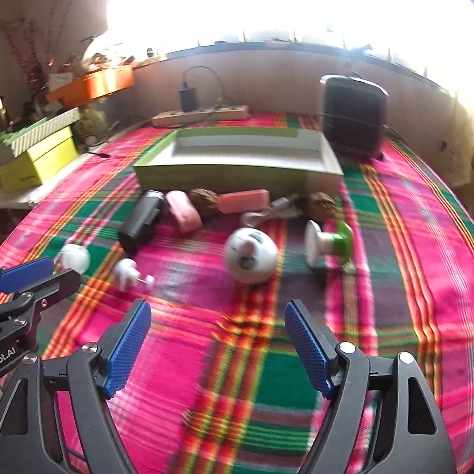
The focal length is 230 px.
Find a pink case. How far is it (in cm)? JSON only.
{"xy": [182, 211], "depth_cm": 19.7}
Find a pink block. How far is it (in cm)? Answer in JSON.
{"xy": [243, 201], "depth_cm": 20.0}
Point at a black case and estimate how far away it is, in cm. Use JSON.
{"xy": [141, 222], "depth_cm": 19.0}
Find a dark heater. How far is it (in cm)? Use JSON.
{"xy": [352, 116], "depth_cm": 25.5}
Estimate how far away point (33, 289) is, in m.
0.102
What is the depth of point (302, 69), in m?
0.431
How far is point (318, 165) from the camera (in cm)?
27.6
